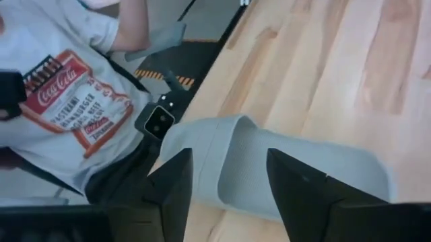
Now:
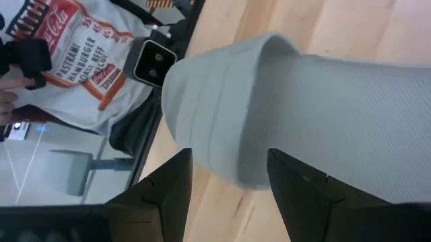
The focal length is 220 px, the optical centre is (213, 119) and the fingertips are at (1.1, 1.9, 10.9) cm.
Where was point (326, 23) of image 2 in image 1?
[275, 112]
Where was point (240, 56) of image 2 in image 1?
[224, 124]
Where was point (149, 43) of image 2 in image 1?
[158, 108]
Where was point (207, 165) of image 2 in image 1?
[196, 191]
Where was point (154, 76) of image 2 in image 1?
[157, 130]
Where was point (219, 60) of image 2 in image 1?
[210, 125]
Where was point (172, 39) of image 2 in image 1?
[172, 107]
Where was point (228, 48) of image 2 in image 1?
[216, 119]
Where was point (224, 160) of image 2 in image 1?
[210, 185]
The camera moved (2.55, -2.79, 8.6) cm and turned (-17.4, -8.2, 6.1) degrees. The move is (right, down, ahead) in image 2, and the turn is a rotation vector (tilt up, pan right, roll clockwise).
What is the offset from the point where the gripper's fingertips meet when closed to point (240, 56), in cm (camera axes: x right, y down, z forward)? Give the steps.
Match in image 1: (224, 124)
Lens distortion: small, but there's too little parallax to triangulate reliably
Depth ~ 13.6 cm
Right of the camera = (x - centre x) * depth / focal length = (240 - 213) * 13.6 / 220 = 1.7 cm
Down from the camera = (y - centre y) * depth / focal length = (56 - 119) * 13.6 / 220 = -3.9 cm
From the fingertips = (right, down, depth) - fingertips = (1.7, -3.9, 13.6) - (1.1, 1.9, 10.9) = (0.6, -5.8, 2.7) cm
Would closing now pinch that exact spot? no
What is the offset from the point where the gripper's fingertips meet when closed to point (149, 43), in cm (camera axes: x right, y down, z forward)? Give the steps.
Match in image 1: (158, 108)
Lens distortion: small
With the camera's turn undone = (158, 108) rotated by (17.4, 8.2, -6.1) degrees = (184, 44)
Parallax in x = 184 - 149 = 35 px
Pixels from centre = 184 - 213 = -29 px
Depth = (focal length * move right - pixels from centre * move ahead) / parallax = (220 * 2.55 - (-29) * 8.6) / 35 = (561 - (-249.4)) / 35 = 810.4 / 35 = 23.2 cm
Right of the camera = (x - centre x) * depth / focal length = (149 - 213) * 23.2 / 220 = -6.7 cm
Down from the camera = (y - centre y) * depth / focal length = (43 - 119) * 23.2 / 220 = -8.0 cm
From the fingertips = (right, down, depth) - fingertips = (-6.7, -8.0, 23.2) - (1.1, 1.9, 10.9) = (-7.8, -9.9, 12.3) cm
Would closing now pinch that exact spot? no
